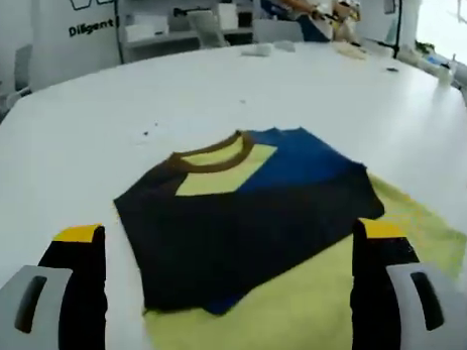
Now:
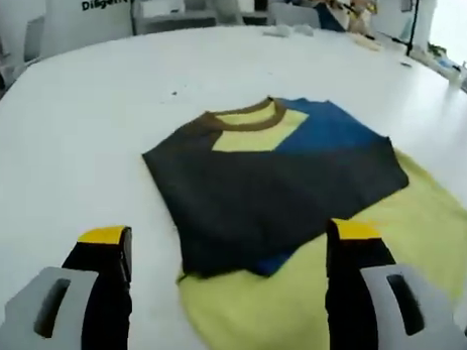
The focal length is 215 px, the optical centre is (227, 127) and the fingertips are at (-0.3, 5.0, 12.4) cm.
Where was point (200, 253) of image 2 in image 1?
[159, 293]
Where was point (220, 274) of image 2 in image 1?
[177, 311]
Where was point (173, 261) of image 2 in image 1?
[137, 300]
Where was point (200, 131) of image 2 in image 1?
[165, 175]
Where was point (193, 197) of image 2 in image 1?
[156, 242]
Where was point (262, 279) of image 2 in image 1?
[216, 317]
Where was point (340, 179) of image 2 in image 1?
[307, 215]
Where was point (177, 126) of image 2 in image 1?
[146, 170]
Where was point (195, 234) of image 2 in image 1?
[156, 276]
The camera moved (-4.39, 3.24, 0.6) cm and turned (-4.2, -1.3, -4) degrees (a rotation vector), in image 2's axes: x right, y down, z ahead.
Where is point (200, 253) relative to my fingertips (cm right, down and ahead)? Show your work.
In image 1: (159, 293)
Lens distortion: too large to triangulate
Depth ≈ 14.5 cm
Right of the camera ≈ -2.1 cm
Down from the camera ≈ 9.7 cm
Offset = (right, down, depth) − fingertips = (-2.1, 9.7, 14.5) − (-0.3, 5.0, 12.4) = (-1.8, 4.7, 2.1) cm
Would closing now pinch that exact spot? no
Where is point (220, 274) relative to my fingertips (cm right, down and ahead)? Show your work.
In image 1: (177, 311)
Lens distortion: too large to triangulate
Depth ≈ 13.5 cm
Right of the camera ≈ -0.6 cm
Down from the camera ≈ 11.2 cm
Offset = (right, down, depth) − fingertips = (-0.6, 11.2, 13.5) − (-0.3, 5.0, 12.4) = (-0.3, 6.2, 1.1) cm
Would closing now pinch that exact spot? no
